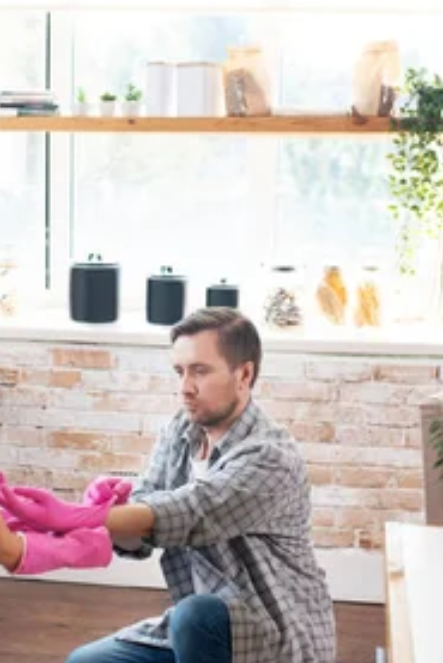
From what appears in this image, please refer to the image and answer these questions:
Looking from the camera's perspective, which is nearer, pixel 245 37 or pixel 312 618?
pixel 312 618

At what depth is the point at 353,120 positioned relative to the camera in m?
4.12

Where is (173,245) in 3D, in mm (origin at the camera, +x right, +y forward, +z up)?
(-160, 4535, 286)

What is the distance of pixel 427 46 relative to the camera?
14.4 feet

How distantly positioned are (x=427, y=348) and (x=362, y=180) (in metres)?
0.69

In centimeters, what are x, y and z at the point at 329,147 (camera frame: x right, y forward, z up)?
(34, 444, 59)

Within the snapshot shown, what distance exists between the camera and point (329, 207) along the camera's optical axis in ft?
14.7

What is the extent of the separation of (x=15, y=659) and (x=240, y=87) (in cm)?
182

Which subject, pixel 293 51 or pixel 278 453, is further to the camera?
pixel 293 51

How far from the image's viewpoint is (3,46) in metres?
4.49

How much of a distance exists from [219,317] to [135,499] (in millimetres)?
405

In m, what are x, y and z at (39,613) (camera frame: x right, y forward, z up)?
(-0.54, 3.98, -0.83)

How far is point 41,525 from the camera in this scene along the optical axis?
8.45 feet

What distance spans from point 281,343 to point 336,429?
316 mm

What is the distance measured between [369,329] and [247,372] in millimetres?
1503

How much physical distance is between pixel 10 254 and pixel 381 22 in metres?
1.41

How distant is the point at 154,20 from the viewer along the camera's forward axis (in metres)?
4.45

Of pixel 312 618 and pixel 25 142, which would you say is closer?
pixel 312 618

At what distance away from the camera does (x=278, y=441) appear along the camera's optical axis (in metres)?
2.78

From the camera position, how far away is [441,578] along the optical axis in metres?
2.17

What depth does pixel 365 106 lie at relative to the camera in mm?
4155
